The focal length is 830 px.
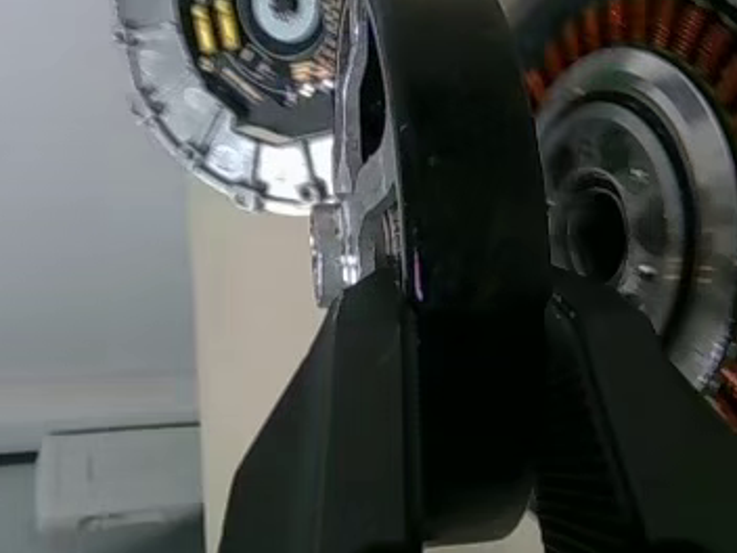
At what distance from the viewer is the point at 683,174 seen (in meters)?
0.108

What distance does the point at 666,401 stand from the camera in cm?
6.9

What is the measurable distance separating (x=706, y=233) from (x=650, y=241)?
0.011m

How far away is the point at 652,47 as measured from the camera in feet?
0.375

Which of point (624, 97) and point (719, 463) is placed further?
point (624, 97)

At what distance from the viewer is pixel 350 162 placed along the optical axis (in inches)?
6.15

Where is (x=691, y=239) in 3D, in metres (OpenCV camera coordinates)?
(0.042, -0.005, 0.106)

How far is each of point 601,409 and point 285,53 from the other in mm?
128

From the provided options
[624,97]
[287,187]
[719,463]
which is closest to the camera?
[719,463]

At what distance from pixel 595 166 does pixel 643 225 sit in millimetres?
14

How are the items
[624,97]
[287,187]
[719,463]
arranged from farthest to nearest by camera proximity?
[287,187] > [624,97] > [719,463]

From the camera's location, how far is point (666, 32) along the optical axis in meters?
0.111

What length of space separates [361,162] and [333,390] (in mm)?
88

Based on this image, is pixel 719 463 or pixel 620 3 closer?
pixel 719 463

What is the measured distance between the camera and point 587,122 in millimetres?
126

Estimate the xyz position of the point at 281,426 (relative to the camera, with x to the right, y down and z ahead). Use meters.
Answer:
(-0.007, 0.012, 0.070)

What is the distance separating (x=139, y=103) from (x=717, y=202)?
13.4cm

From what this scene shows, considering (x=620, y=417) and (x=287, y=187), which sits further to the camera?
(x=287, y=187)

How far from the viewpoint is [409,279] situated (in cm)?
7.7

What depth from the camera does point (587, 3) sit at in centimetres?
12.6

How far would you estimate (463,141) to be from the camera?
0.263 feet

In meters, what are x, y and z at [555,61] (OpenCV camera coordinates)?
(0.032, -0.036, 0.136)

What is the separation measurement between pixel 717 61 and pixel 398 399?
2.58 inches
